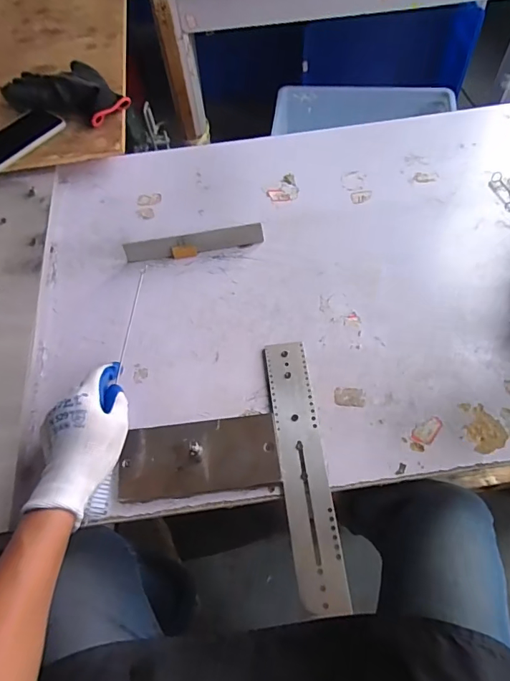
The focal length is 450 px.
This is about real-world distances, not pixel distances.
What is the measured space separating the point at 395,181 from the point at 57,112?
22.61 inches

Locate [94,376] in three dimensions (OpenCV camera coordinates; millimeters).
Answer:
(-181, 41, 503)

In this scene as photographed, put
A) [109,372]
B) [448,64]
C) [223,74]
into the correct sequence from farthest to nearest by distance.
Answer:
[223,74] → [448,64] → [109,372]

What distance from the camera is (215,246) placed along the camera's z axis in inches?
25.99

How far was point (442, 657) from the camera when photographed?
45.1 centimetres

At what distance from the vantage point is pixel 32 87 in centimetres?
76.0

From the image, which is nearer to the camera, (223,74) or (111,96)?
(111,96)

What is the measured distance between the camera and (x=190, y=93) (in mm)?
1354

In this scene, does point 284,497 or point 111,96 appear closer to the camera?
point 284,497

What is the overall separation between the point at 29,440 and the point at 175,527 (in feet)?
1.797

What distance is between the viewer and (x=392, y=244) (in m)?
0.649

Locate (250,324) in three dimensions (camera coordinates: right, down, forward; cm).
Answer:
(-0.6, -2.2, 59.9)

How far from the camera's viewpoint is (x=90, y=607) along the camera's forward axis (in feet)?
1.659

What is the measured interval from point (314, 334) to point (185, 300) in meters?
0.183

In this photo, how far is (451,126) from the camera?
768mm

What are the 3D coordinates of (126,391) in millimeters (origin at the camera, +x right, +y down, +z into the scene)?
(-158, 62, 551)

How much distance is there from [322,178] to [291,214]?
9.3 centimetres

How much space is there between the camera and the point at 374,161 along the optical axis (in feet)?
2.407

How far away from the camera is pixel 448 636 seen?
46.0 centimetres

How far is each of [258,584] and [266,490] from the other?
69.6 centimetres

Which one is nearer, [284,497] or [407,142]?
[284,497]

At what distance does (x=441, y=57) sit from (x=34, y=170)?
1.558 m

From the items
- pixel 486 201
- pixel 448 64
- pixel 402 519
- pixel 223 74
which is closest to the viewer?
pixel 402 519
